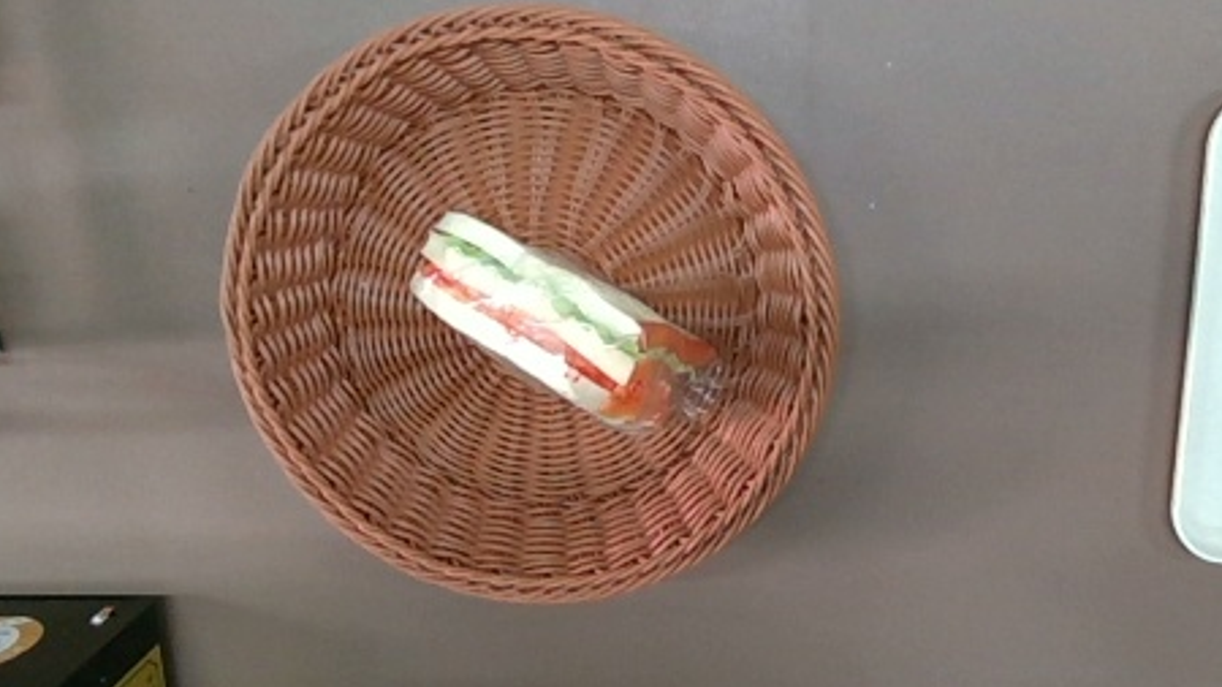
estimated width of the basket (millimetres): 294
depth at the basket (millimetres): 527
